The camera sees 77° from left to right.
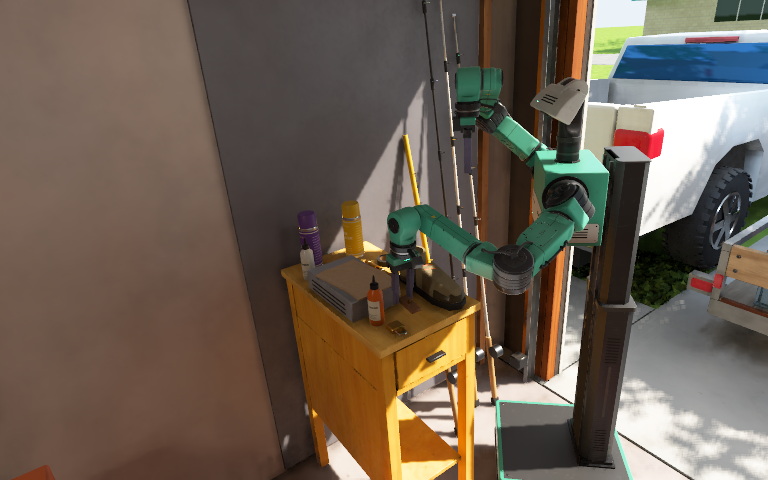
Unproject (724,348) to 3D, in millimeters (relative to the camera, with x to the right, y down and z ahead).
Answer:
(1800, 573, 2546)

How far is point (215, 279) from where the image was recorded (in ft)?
5.222

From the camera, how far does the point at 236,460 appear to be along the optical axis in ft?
6.091

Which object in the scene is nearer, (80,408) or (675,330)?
(80,408)

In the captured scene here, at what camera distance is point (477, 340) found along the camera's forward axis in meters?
2.510

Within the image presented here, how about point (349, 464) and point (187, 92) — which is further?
point (349, 464)

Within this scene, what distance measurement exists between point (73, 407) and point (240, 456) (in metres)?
0.652

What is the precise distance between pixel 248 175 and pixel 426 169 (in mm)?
745

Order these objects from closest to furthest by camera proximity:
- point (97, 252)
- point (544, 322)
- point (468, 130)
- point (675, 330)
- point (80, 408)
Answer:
point (468, 130) < point (97, 252) < point (80, 408) < point (544, 322) < point (675, 330)

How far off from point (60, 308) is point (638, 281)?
10.470ft

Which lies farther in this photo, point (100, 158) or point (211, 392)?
point (211, 392)

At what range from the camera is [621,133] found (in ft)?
7.932

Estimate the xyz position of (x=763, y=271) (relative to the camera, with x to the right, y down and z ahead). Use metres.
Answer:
(1.819, 0.151, 2.309)

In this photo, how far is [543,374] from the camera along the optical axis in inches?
94.83

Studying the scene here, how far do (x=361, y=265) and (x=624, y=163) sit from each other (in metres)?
0.795

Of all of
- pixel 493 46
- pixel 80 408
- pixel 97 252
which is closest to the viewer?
pixel 97 252

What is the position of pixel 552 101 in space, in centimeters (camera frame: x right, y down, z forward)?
(44.1, -36.2, 126.0)

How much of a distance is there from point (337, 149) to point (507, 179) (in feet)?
3.140

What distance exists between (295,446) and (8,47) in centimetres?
164.9

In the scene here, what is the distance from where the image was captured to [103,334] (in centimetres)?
143.9

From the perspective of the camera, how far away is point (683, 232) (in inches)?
122.31

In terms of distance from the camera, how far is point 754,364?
7.934ft

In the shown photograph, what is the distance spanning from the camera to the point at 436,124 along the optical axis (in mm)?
1820
